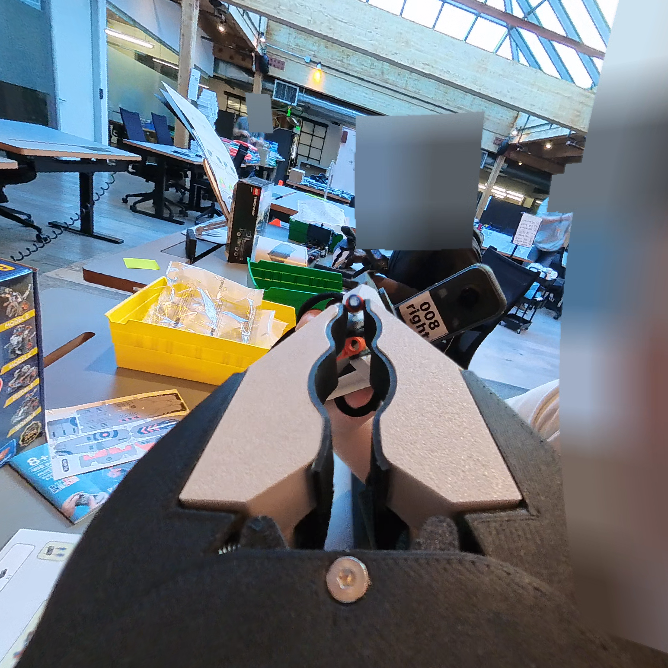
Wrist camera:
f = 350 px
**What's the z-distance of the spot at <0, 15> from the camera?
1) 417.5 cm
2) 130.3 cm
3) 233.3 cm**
1

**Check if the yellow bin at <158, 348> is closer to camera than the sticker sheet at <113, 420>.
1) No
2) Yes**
1

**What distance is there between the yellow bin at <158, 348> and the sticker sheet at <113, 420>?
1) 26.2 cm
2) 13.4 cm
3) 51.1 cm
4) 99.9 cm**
2

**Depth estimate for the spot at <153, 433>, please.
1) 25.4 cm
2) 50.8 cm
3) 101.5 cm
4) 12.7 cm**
2

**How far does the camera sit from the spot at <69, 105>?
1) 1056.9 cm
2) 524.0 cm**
2

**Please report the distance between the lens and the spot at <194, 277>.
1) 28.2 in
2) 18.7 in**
1

